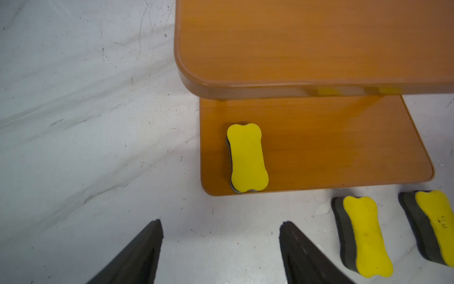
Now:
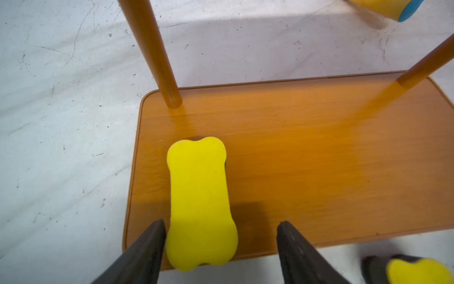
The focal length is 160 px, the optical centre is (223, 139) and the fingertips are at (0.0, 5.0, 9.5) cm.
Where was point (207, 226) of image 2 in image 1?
[252, 172]
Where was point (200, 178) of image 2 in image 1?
[248, 147]
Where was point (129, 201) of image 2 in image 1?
[201, 159]
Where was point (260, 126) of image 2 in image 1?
[280, 118]
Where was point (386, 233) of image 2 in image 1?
[347, 184]
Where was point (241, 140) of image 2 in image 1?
[267, 126]
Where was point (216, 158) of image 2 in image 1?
[256, 136]
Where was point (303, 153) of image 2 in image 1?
[306, 137]
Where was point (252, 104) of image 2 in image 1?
[275, 101]
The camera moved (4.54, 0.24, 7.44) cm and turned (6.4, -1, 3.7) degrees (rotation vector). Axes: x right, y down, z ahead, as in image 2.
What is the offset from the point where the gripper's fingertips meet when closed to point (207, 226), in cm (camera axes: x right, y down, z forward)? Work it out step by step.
Match in image 1: (252, 172)
Lens distortion: small
With the camera's turn undone = (252, 172) rotated by (-6.4, 1, -3.7) degrees = (259, 189)
Disparity in x = 259 - 207 = 52 px
Pixels from centre = 259 - 223 = 36 px
Depth = (focal length * move right - pixels from centre * move ahead) / disparity = (160 * 4.54 - 36 * 7.44) / 52 = (726.4 - 267.84) / 52 = 458.56 / 52 = 8.8 cm
Right of the camera: about -0.9 cm
Down from the camera: about 4.5 cm
From the fingertips = (right, down, depth) - fingertips = (-0.9, 4.5, 8.8) - (0.0, 5.0, 9.5) = (-0.9, -0.5, -0.7) cm
Is that point where the fingertips would close? yes
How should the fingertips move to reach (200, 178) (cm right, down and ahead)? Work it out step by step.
Match in image 1: (248, 147)
Lens distortion: small
With the camera's turn undone = (248, 147) rotated by (-6.4, 1, -3.7) degrees = (252, 163)
Disparity in x = 252 - 200 = 52 px
Pixels from centre = 252 - 223 = 29 px
Depth = (focal length * move right - pixels from centre * move ahead) / disparity = (160 * 4.54 - 29 * 7.44) / 52 = (726.4 - 215.76) / 52 = 510.64 / 52 = 9.8 cm
Right of the camera: about -1.4 cm
Down from the camera: about 2.2 cm
From the fingertips = (right, down, depth) - fingertips = (-1.4, 2.2, 9.8) - (0.0, 5.0, 9.5) = (-1.4, -2.8, 0.3) cm
Is that point where the fingertips would close? no
